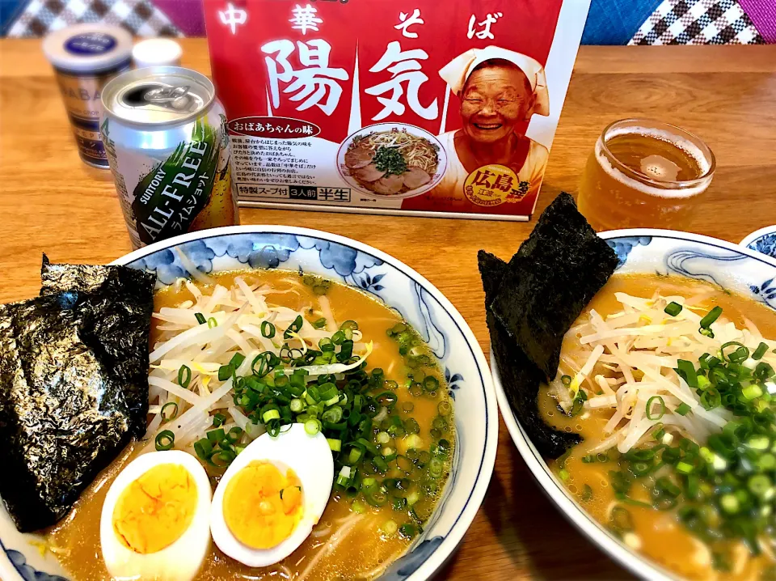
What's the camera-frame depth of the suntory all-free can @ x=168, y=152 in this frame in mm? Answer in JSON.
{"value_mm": 397}
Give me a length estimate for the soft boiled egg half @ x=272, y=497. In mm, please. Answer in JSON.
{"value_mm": 64}
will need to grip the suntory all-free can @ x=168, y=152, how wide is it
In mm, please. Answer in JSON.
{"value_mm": 60}
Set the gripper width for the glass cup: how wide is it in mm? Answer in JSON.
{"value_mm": 80}
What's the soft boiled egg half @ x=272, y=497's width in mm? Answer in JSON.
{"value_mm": 43}
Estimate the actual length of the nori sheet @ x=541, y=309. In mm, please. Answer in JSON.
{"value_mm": 117}
